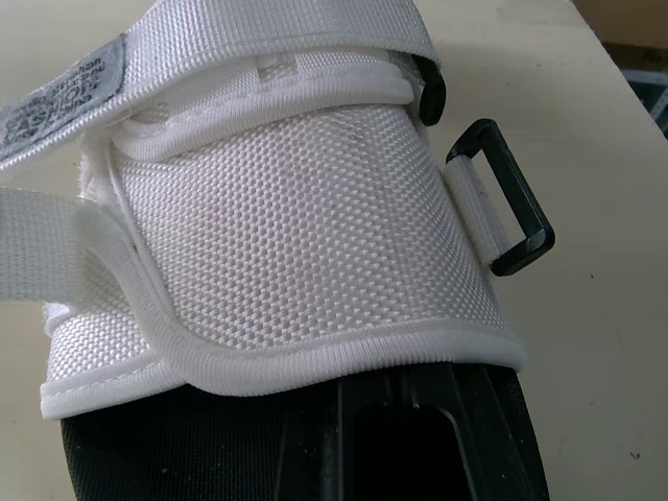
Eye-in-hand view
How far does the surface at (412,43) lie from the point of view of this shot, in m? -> 0.082 metres
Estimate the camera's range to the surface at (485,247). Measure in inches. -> 3.6 inches
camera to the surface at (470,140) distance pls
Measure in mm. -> 103 millimetres
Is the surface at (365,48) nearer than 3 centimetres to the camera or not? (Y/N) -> N
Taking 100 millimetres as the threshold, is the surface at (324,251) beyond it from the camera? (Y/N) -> N
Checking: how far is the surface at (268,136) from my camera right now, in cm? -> 7.1 centimetres
